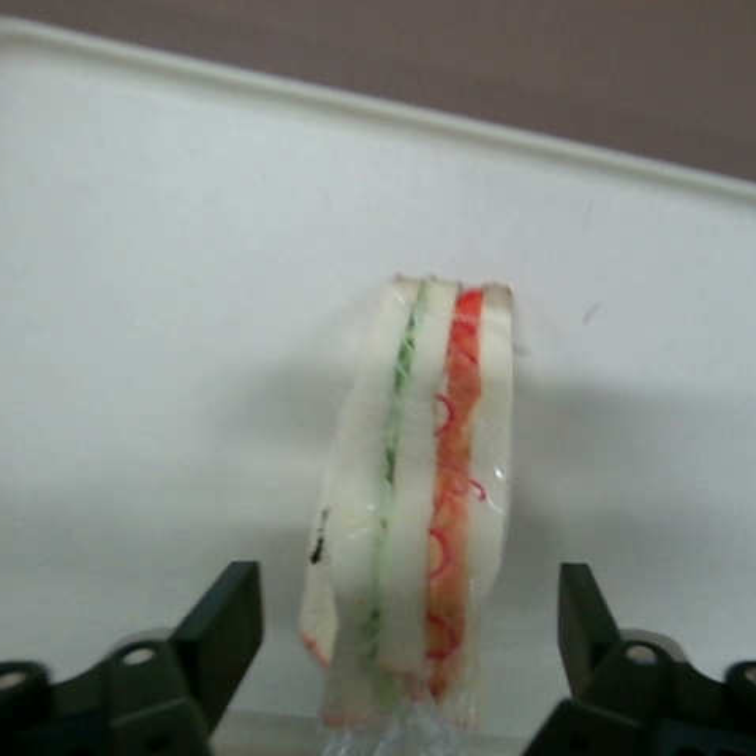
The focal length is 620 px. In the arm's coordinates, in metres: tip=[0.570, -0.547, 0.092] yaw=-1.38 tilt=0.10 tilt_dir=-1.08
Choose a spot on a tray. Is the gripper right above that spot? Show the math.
Tray: pixel (179, 233)
Where the gripper would land: (414, 581)
Error right in the picture: about -0.080 m
Error up in the picture: about 0.100 m
Picture right, in the arm's axes = (cos(yaw), sin(yaw)) = (cos(-1.38), sin(-1.38)) = (0.190, -0.982)
Picture up, in the arm's axes = (-sin(yaw), cos(yaw)) = (0.982, 0.190)
Move = error right * picture right + error up * picture up = -0.080 * (0.190, -0.982) + 0.100 * (0.982, 0.190) = (0.083, 0.098) m
New position = tip + move = (0.570, -0.547) + (0.083, 0.098) = (0.653, -0.449) m
Distance to move = sqrt(0.083^2 + 0.098^2) = 0.128 m
Lined up (within 0.02 m)? 0.128 >= 0.02, so no
